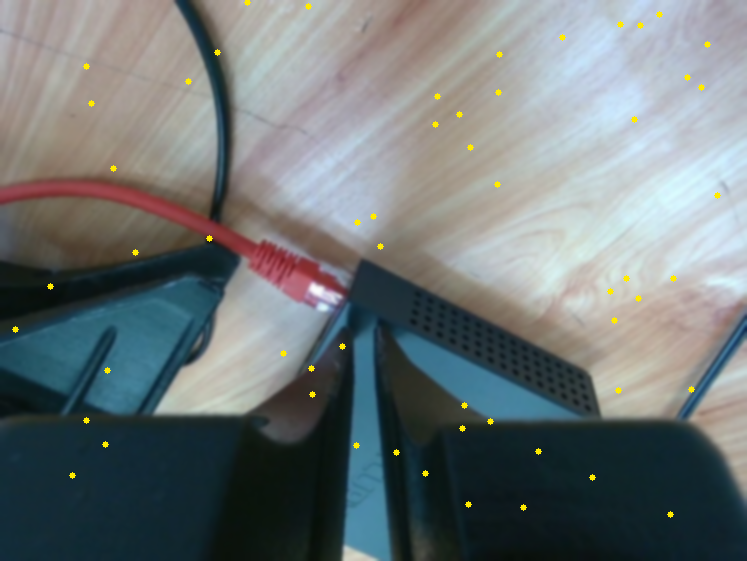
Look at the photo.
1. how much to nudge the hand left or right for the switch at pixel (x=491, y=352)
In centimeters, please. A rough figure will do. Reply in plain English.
My estimate is 4 cm to the right.
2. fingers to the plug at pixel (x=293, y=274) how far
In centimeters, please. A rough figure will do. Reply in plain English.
Estimated at 3 cm.
